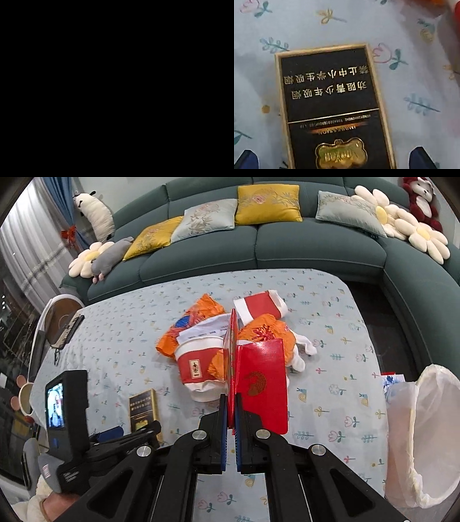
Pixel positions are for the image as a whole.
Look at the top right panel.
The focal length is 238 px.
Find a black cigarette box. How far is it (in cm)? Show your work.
Pixel: (337, 131)
Opposite edges: (286, 137), (386, 124)
Size in the image = √((386 − 286)² + (137 − 124)²) = 101 px
True size ≈ 5.2 cm
Distance from the camera = focal length × true size ÷ size in the image = 238 × 5.2 ÷ 101 = 12.3 cm
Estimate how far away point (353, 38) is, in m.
0.151
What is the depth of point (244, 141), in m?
0.125
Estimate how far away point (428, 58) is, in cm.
15.1
